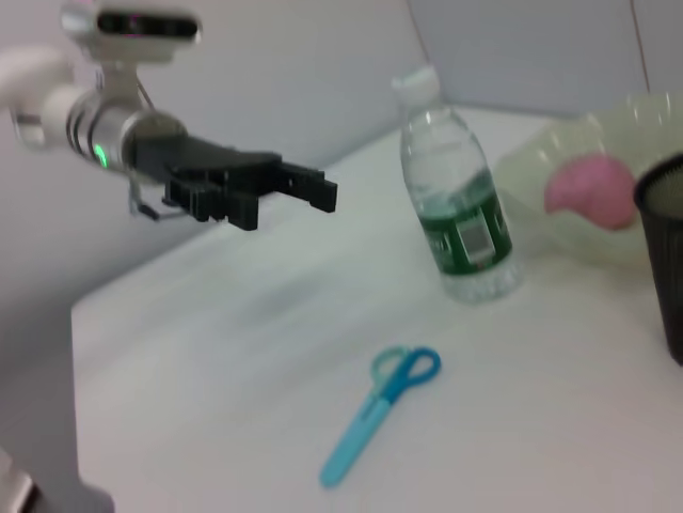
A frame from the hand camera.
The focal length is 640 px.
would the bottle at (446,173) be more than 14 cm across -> no
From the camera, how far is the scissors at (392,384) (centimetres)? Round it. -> 43 cm
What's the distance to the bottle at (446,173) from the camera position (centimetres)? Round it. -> 44 cm
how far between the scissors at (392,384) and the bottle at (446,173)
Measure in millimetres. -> 147 mm
